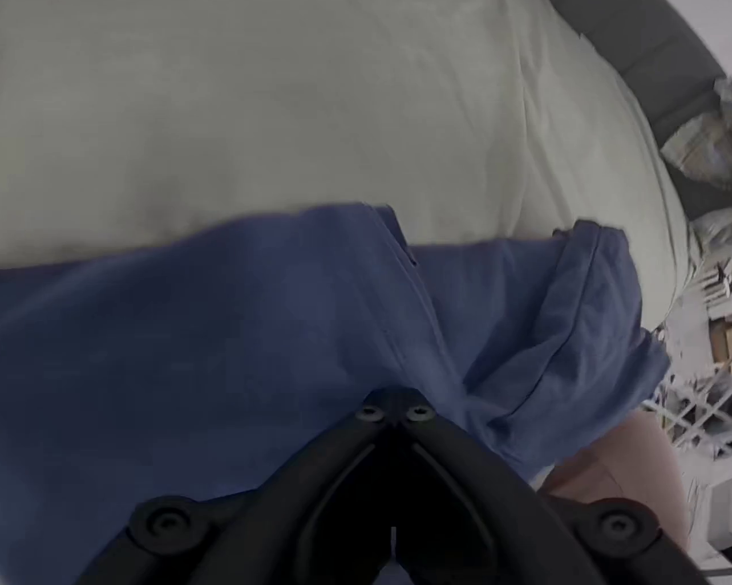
**Roughly how far is point (536, 176) from point (364, 195) in the actual scene? In centimeters, please. Leave out the unit.**
17.3

**Which lies at a shorter distance from the camera: point (279, 255) or point (583, 276)?**
point (279, 255)

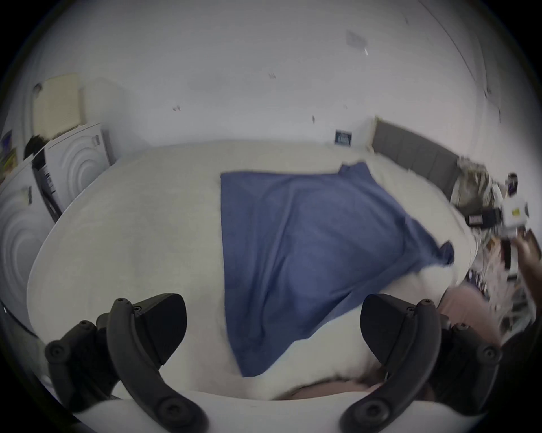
**Roughly how far is point (339, 220) from point (305, 327) in the actual scene? In centimeters, please. Leave out the unit.**
26.7

**Which lies at a shorter distance from the camera: point (305, 327) or point (312, 181)?**
point (305, 327)

